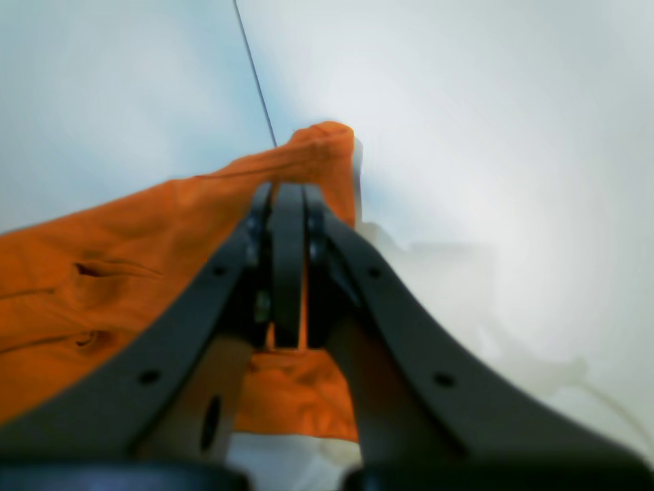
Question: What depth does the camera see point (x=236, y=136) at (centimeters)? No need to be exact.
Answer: 22 cm

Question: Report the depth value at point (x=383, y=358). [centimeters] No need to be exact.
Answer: 7 cm

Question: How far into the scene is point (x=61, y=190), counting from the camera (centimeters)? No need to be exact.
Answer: 25 cm

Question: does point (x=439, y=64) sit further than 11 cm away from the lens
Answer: yes

